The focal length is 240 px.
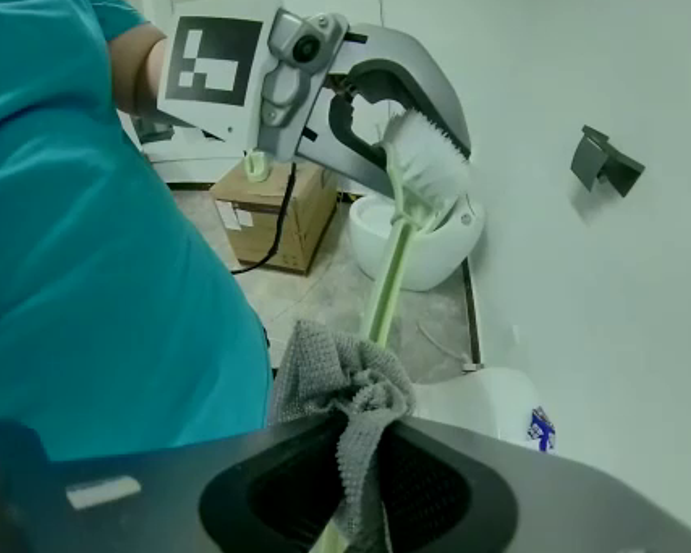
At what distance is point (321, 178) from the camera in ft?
4.712

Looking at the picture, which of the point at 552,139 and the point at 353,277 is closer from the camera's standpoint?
the point at 552,139

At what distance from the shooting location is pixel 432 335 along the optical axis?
121.5cm

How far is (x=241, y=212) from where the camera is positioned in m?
1.298

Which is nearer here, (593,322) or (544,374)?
(593,322)

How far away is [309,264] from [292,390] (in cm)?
143.1

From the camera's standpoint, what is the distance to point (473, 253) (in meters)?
1.323

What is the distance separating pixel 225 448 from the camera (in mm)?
63

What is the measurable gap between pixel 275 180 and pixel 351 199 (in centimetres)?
71.5

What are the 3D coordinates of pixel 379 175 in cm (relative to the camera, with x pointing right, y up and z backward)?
(2.2, 6.8, -15.7)

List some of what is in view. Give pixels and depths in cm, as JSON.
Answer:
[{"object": "grey knitted cloth", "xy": [327, 371], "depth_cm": 10.5}]

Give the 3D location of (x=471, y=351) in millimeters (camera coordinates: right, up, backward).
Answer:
(651, -389, -1128)

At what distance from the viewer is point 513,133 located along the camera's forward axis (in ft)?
3.066

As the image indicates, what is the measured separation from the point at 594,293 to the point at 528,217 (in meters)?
0.459

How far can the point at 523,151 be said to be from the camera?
0.856 metres

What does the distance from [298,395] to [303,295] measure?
51.31 inches

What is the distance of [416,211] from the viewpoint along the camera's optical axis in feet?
0.478

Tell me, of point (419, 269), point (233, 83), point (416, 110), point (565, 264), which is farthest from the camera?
point (419, 269)
